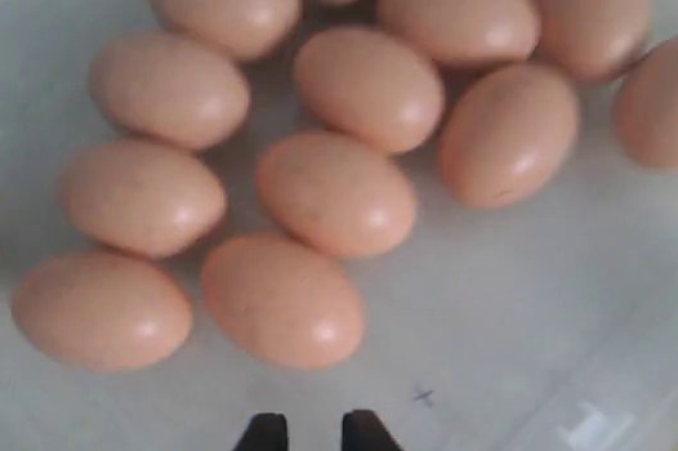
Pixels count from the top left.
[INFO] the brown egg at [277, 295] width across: 3.8 cm.
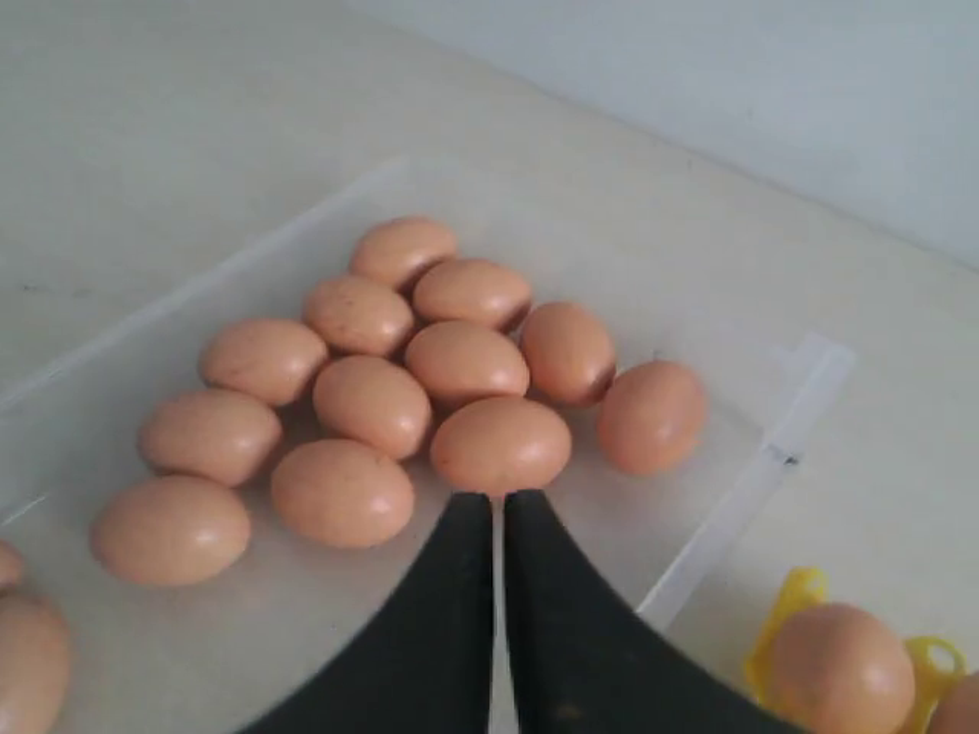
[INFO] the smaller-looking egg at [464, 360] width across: 4.9 cm.
